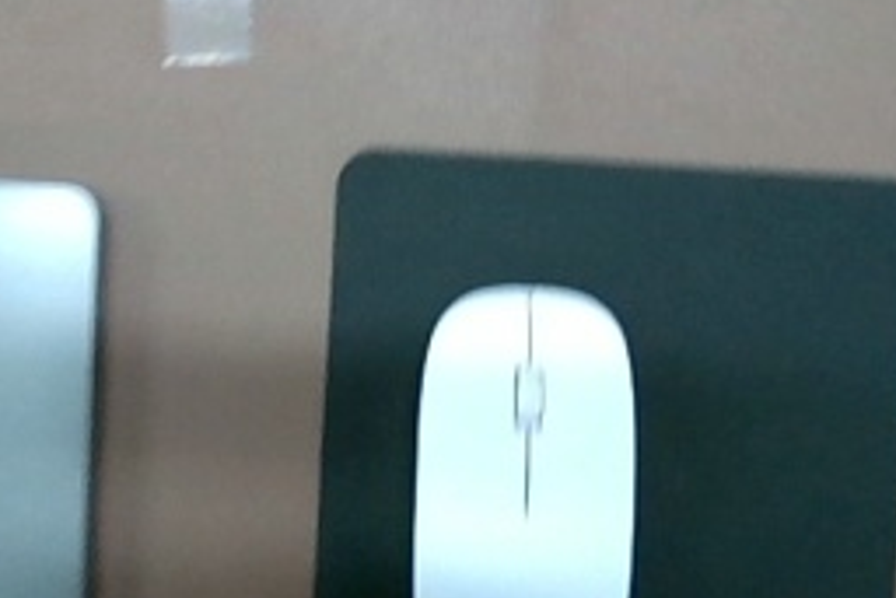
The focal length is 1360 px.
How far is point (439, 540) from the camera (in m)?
0.369
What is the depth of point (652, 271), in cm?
37.6
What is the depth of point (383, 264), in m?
0.377
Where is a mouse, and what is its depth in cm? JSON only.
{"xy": [526, 365], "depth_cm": 37.1}
